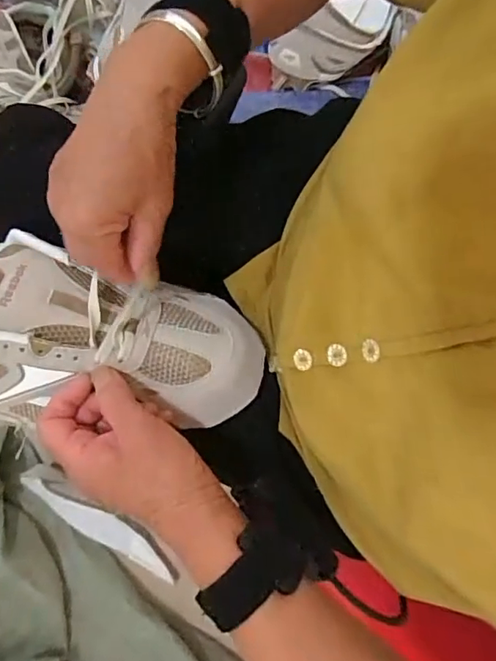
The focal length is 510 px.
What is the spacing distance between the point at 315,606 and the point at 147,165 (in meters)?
0.244

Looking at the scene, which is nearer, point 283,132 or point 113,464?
point 113,464

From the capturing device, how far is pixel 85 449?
1.008 feet

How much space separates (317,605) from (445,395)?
13.2 cm

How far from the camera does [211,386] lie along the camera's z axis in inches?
13.55

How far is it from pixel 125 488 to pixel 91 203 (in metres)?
0.164

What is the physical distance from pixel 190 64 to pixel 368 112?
0.098m

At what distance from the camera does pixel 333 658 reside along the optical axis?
10.93 inches

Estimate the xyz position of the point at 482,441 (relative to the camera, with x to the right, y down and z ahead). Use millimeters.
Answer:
(85, 38, 227)

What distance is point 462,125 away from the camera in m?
0.215

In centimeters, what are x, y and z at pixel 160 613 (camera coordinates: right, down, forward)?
(-12.3, 34.7, 69.1)

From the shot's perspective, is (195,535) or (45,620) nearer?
(195,535)

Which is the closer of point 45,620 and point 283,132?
point 283,132

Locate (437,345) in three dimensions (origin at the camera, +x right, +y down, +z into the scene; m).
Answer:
(0.079, 0.002, 0.251)

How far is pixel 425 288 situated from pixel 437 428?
61 millimetres

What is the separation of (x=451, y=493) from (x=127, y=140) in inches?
8.44

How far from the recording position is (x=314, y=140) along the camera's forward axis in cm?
41.3

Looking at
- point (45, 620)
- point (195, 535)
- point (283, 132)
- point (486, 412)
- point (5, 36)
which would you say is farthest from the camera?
point (45, 620)

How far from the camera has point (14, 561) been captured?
2.110 feet

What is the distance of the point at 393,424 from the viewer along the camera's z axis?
0.269m

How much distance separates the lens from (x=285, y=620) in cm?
28.6

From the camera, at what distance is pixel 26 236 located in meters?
0.330

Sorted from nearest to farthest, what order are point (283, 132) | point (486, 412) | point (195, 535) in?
1. point (486, 412)
2. point (195, 535)
3. point (283, 132)
